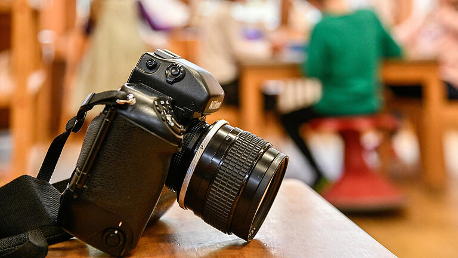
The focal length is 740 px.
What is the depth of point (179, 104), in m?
0.514
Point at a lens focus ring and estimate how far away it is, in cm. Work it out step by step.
Pixel: (231, 180)
Opposite edges: (210, 224), (252, 134)
Apparent size = √((252 - 210)² + (224 - 134)²) = 99 px
Real size ≈ 6.9 cm
Depth = focal length × real size / apparent size = 740 × 6.9 / 99 = 51.6 cm
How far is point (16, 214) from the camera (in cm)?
51.2
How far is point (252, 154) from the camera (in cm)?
51.3
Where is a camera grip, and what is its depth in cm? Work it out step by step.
Pixel: (116, 184)
Opposite edges: (97, 248), (135, 123)
Apparent size = √((135 - 97)² + (248 - 123)²) = 131 px
Real size ≈ 8.4 cm
Depth = focal length × real size / apparent size = 740 × 8.4 / 131 = 47.5 cm
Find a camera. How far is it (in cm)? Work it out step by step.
Pixel: (168, 160)
Opposite edges: (64, 191), (268, 143)
Apparent size = √((268 - 64)² + (191 - 143)²) = 210 px
Real size ≈ 14.3 cm
Depth = focal length × real size / apparent size = 740 × 14.3 / 210 = 50.4 cm
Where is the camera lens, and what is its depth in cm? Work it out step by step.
Pixel: (226, 176)
Opposite edges: (183, 139), (267, 212)
Apparent size = √((267 - 183)² + (212 - 139)²) = 111 px
Real size ≈ 7.7 cm
Depth = focal length × real size / apparent size = 740 × 7.7 / 111 = 51.3 cm
